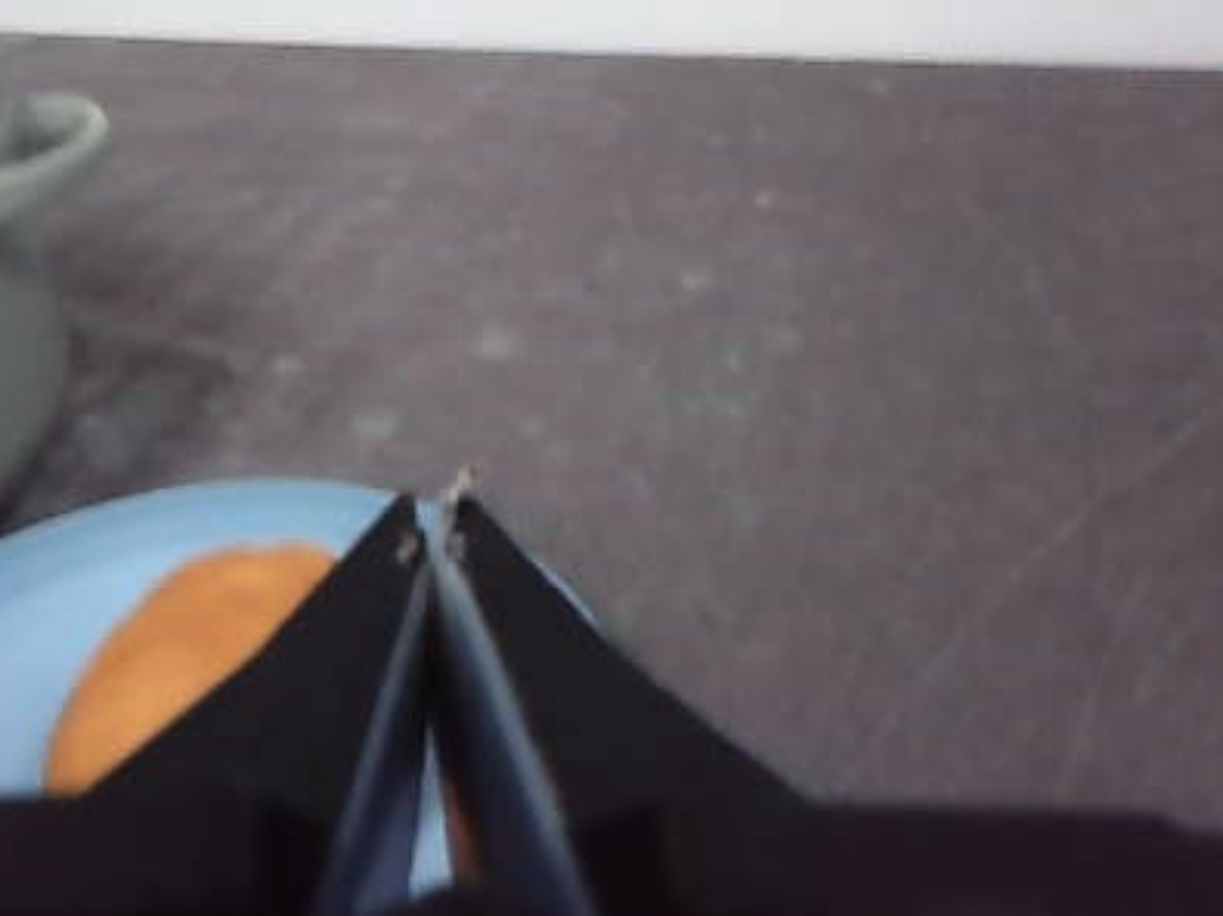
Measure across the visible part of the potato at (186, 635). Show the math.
Physical size ~ 7.0 cm
Opposite edges: (49, 748), (301, 542)
Size in pixels = sqrt((301 - 49)**2 + (748 - 542)**2) = 325 px
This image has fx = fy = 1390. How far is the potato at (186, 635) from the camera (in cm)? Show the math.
Depth = focal length * physical size / size in pixels = 1390 * 7.0 / 325 = 29.9 cm
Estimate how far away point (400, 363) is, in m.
0.500
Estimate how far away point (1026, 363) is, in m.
0.467
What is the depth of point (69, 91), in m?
0.809
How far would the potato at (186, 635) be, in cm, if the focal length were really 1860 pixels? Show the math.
Depth = focal length * physical size / size in pixels = 1860 * 7.0 / 325 = 40.1 cm
